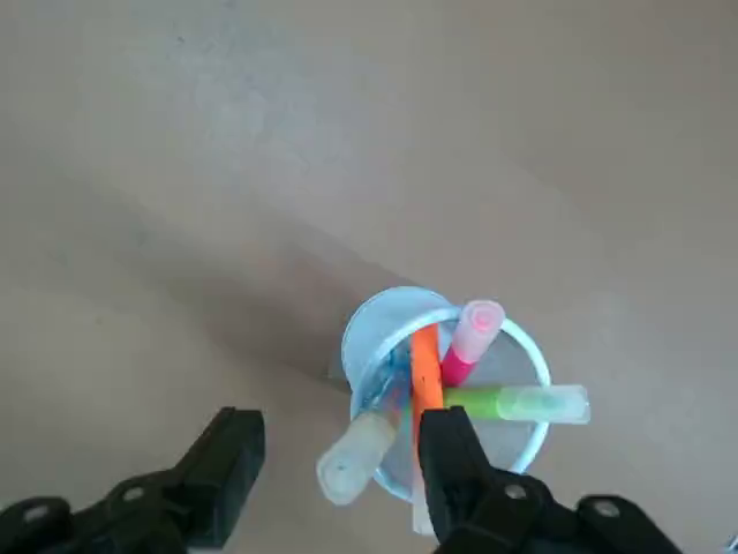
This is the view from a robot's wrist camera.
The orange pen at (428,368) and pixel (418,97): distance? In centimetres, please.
16.2 centimetres.

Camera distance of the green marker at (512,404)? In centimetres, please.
18.5 centimetres.

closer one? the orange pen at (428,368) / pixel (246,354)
The orange pen at (428,368).

